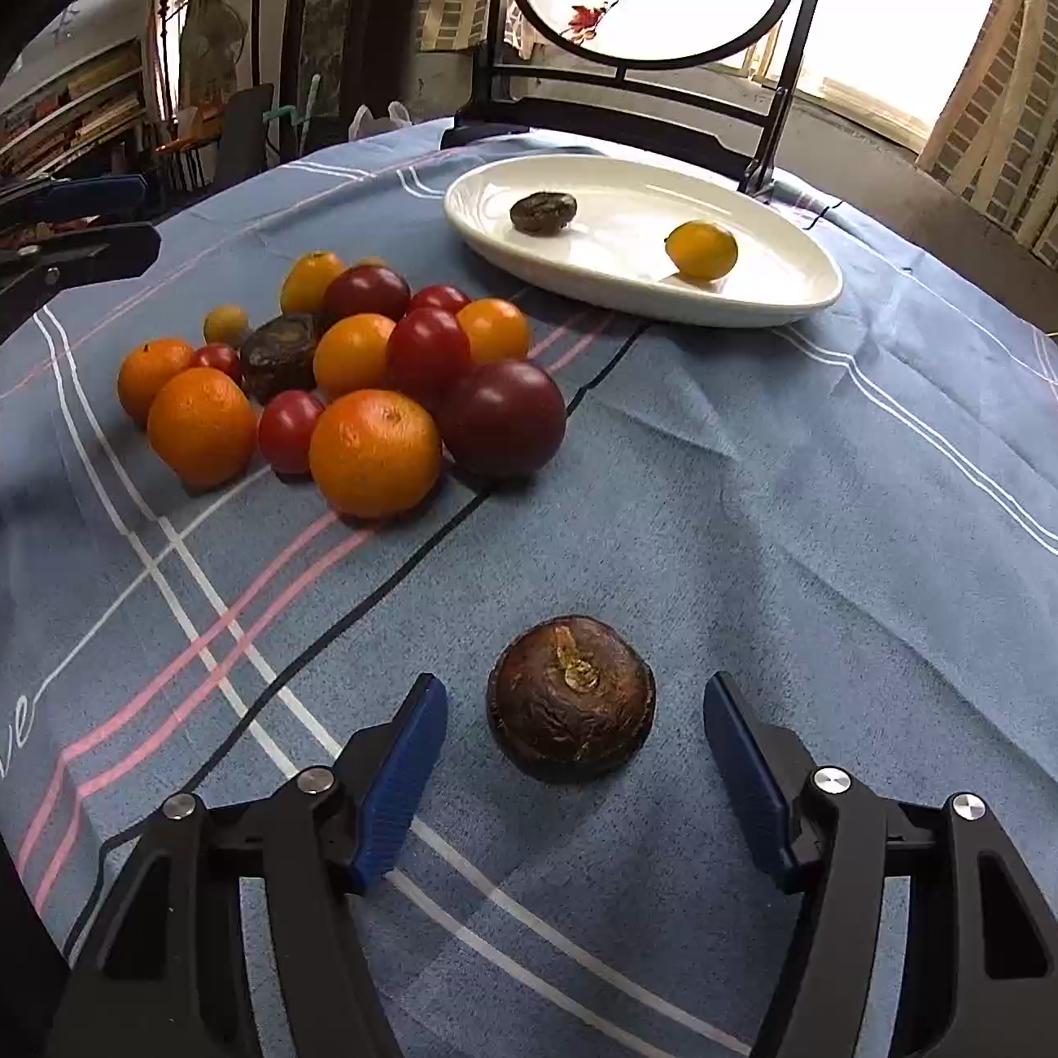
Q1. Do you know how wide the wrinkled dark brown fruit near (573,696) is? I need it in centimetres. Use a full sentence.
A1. The true width of the wrinkled dark brown fruit near (573,696) is 4.0 cm.

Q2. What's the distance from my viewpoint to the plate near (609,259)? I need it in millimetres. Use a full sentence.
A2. Seen from the camera, the plate near (609,259) lies at a depth of 260 mm.

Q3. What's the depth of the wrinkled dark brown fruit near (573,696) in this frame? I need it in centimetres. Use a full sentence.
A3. The depth of the wrinkled dark brown fruit near (573,696) is 11.3 cm.

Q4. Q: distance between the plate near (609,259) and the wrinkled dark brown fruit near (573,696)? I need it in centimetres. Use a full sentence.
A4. The 3D distance between the plate near (609,259) and the wrinkled dark brown fruit near (573,696) comes to 25.5 cm.

